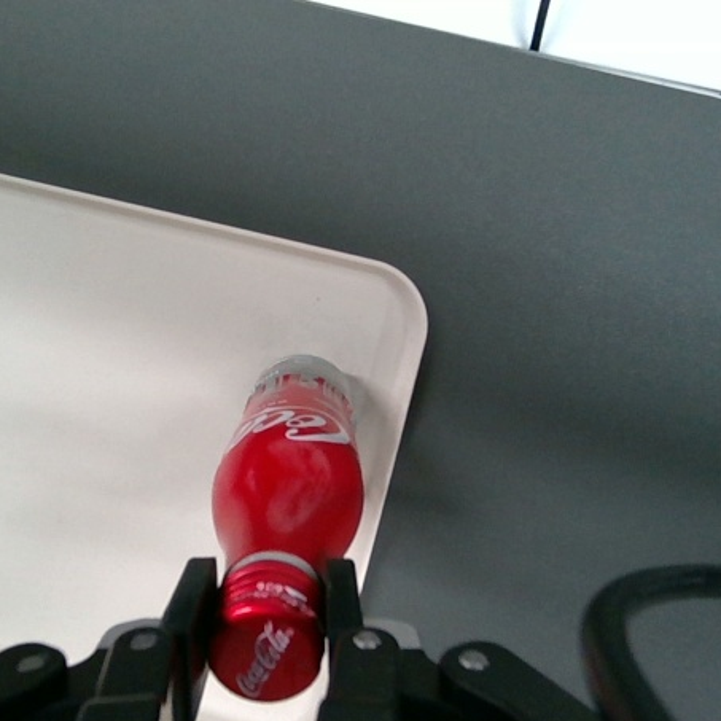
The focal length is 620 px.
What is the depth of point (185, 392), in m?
0.35
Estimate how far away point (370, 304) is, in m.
0.34
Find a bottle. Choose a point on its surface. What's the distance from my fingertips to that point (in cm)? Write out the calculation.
Where the fingertips would meet: at (261, 593), depth ≈ 15.5 cm
Bottle: at (284, 494), depth ≈ 17.9 cm
Forward = object depth - fingertip depth = 17.9 - 15.5 = 2.4 cm
Right of the fingertips ≈ 0.5 cm
Down from the fingertips ≈ -2.1 cm
Total distance = √(forward² + right² + down²) = √(2.4² + 0.5² + (-2.1)²) = 3.2 cm
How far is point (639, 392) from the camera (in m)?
0.33
